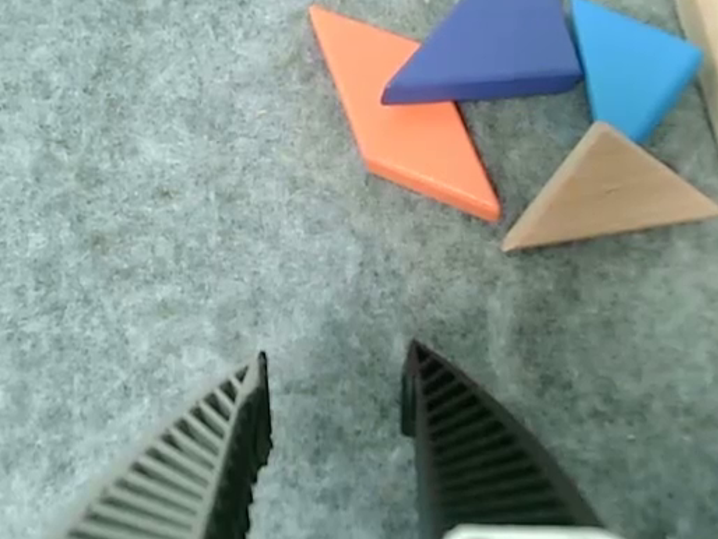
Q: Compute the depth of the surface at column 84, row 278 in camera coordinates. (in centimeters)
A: 15.3 cm.
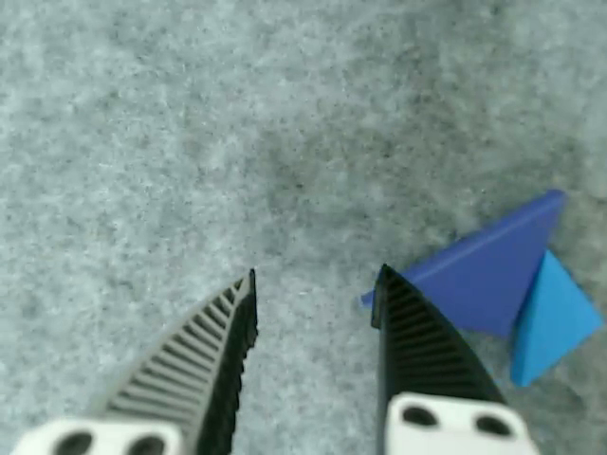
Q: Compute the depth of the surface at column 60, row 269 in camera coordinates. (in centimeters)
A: 12.6 cm.
